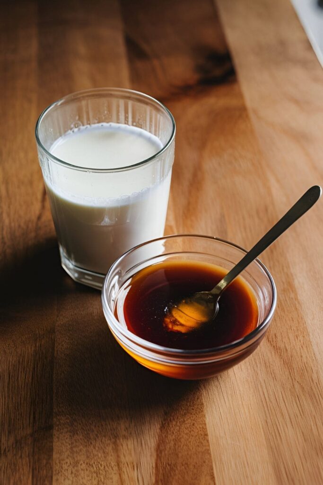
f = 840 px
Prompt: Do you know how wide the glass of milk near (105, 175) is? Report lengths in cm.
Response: 8.2 cm.

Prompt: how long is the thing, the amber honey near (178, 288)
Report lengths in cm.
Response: 7.9 cm.

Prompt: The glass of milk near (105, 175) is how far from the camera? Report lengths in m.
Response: 0.496 m.

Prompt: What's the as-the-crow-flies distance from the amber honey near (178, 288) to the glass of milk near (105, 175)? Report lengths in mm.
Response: 80 mm.

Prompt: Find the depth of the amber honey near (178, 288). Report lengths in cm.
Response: 50.6 cm.

